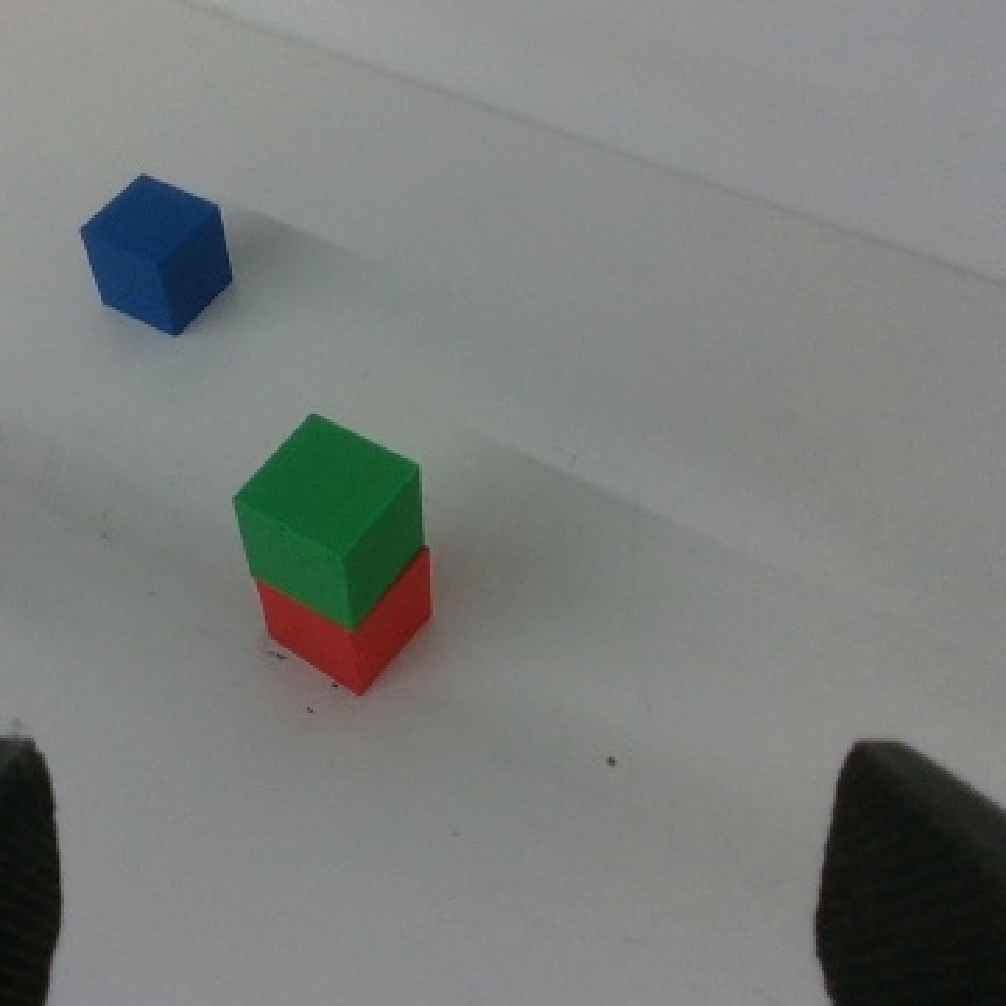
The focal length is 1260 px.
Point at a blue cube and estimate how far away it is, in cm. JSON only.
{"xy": [157, 250], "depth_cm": 60.7}
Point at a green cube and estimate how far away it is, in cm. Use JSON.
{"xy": [331, 498], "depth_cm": 46.0}
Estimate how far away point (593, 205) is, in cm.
68.6
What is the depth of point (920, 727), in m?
0.51
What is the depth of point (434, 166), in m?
0.71
